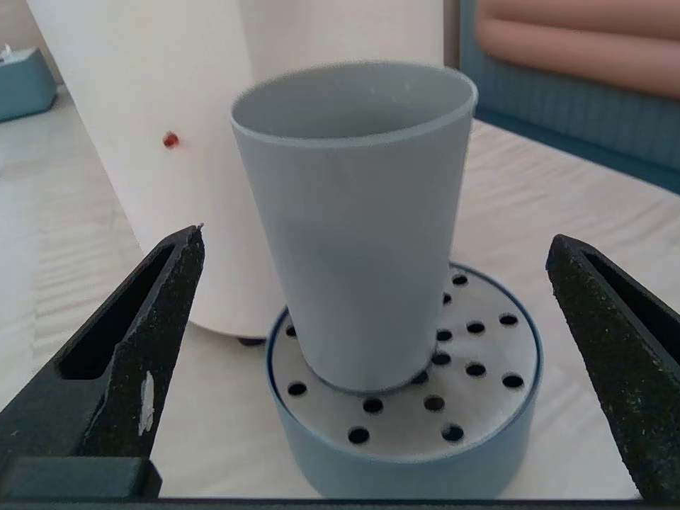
(1) How far away does the point at (x=421, y=141) sit from the point where this was shot?
Solution: Looks like 12.1 cm.
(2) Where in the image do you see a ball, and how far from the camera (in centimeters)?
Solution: This photo doesn't show any ball.
(3) Give a pixel on the perforated drip tray, and its distance along the optical axis in centimeters.
Solution: (x=408, y=426), 17.5 cm
(4) How far does the camera sit from the point at (x=129, y=158)?
Solution: It's 22.0 cm away.
